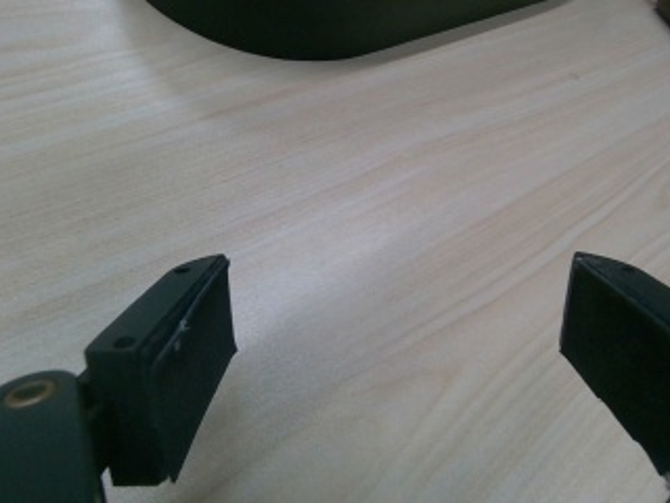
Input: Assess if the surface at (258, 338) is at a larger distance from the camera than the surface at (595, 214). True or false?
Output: false
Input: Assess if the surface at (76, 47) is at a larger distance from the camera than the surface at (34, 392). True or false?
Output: true
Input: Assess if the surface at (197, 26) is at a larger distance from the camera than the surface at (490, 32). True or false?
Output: false
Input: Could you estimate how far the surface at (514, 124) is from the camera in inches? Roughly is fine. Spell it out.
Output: eight inches
